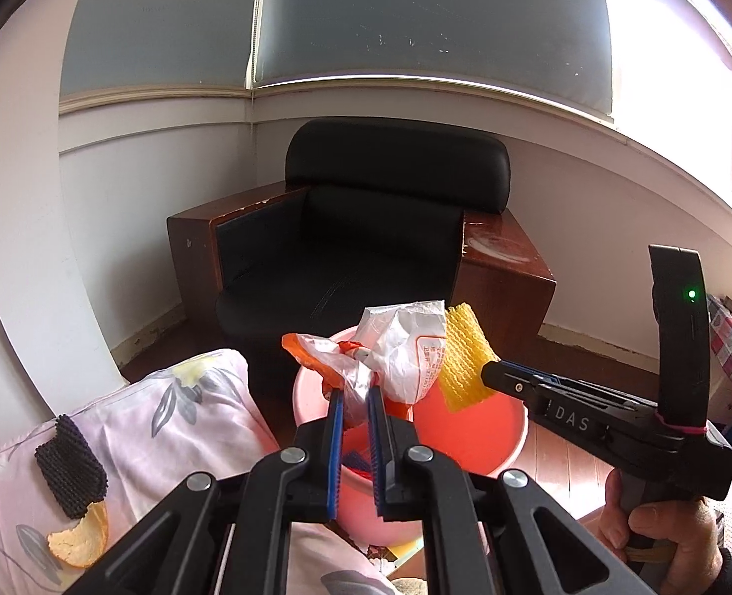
**Question:** hey which is further back, the armchair at <389, 222> or the table at <171, 420>
**Answer:** the armchair

**Question:** I'm trying to figure out how much farther back the spot at pixel <259, 192> is than the crumpled plastic bag at <399, 351>. Any idea?
**Answer:** roughly 77.5 cm

**Question:** How far does the camera sit from the spot at pixel <404, 448>?
**Answer:** roughly 8.2 cm

**Question:** does the spot at pixel <383, 182> exceed 54 cm in distance from the camera
Yes or no?
**Answer:** yes

